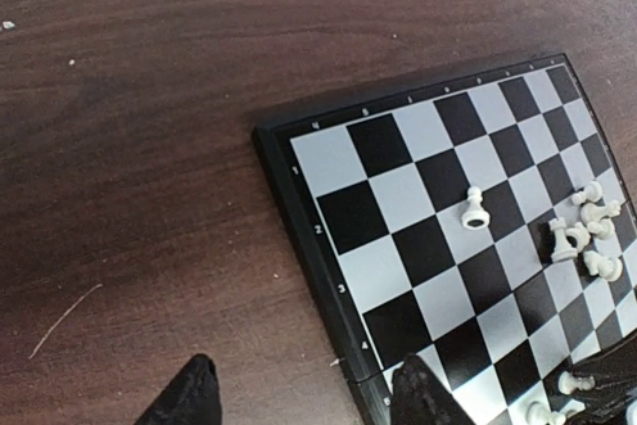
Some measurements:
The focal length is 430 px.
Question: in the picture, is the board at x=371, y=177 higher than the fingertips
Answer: yes

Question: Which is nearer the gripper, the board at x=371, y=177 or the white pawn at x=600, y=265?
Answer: the board

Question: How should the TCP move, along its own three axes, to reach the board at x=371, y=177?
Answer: right by 1.4 inches, down by 0.8 inches, forward by 5.6 inches

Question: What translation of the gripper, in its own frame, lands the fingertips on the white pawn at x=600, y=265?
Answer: right by 8.1 inches, down by 3.4 inches, forward by 5.2 inches

